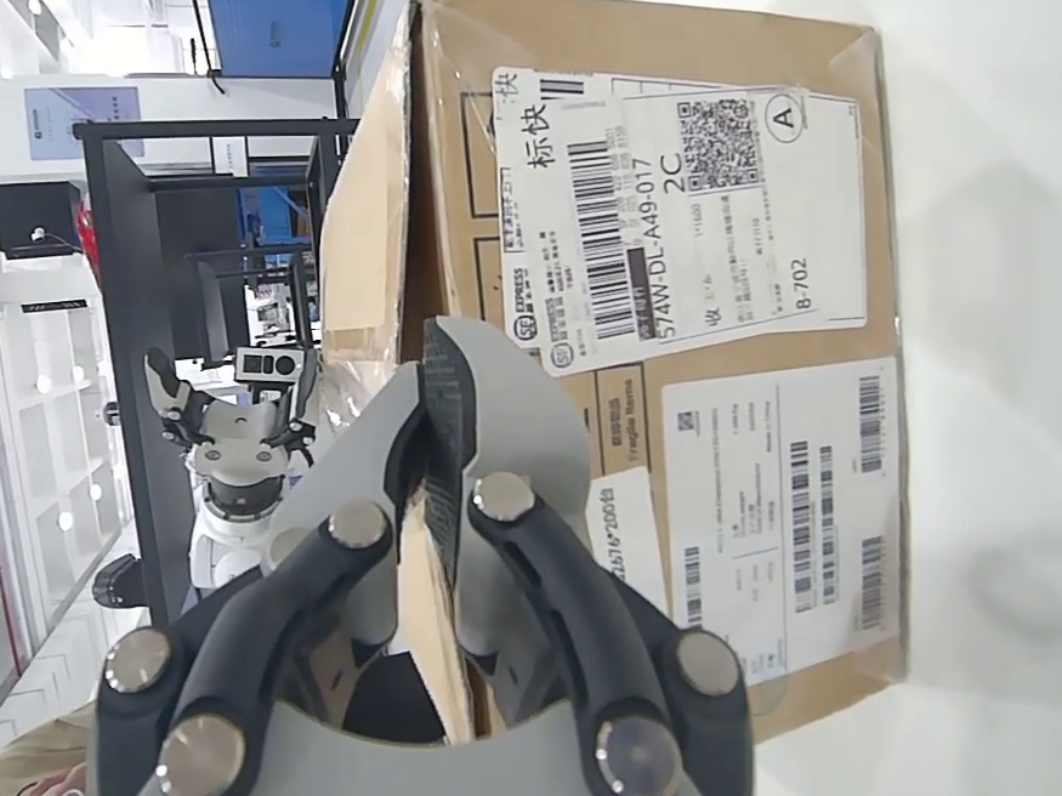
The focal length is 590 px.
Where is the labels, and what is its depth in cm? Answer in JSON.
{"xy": [676, 214], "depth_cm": 17.7}
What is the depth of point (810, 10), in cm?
21.3
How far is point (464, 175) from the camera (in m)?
0.161
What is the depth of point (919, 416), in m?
0.199
